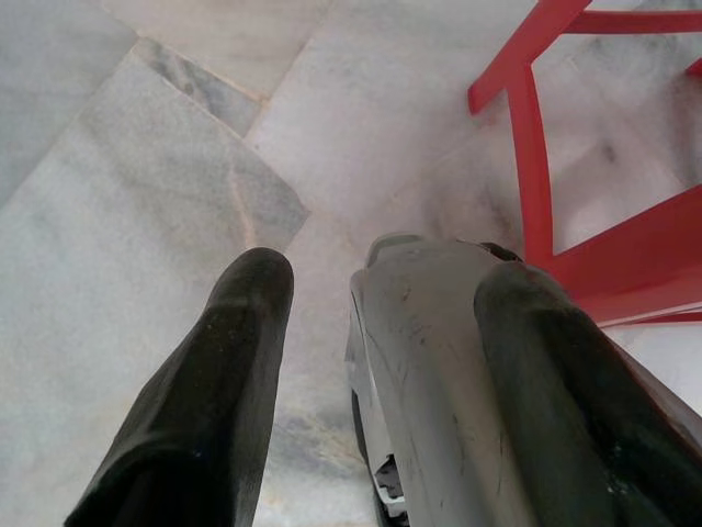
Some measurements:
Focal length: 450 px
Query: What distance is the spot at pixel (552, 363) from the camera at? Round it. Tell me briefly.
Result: That's 7 centimetres.
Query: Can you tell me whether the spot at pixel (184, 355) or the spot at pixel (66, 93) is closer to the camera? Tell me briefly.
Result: The spot at pixel (184, 355) is the nearer one.
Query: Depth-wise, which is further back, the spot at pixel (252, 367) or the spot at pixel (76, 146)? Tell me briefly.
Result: The spot at pixel (76, 146) is more distant.
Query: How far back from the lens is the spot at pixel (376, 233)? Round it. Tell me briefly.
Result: It's roughly 54 centimetres from the lens.
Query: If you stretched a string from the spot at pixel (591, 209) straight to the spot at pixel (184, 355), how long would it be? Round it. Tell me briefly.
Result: That's roughly 59 centimetres.
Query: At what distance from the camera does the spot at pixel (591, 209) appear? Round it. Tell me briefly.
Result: Around 55 centimetres.
